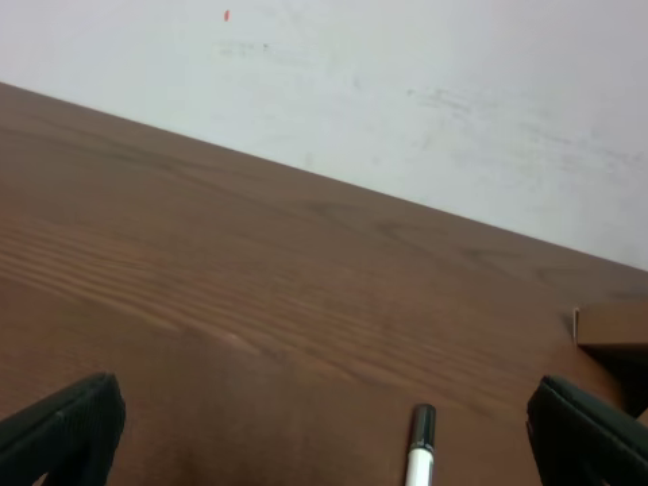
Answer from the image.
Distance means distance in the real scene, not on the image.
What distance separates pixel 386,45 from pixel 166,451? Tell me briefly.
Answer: Around 49.0 cm, point to point.
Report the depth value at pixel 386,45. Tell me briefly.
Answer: It's 53.4 cm away.
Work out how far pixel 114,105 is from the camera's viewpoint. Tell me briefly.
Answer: About 62.4 cm from the camera.
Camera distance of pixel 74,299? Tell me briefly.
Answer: Pixel 74,299 sits about 32.6 cm away.
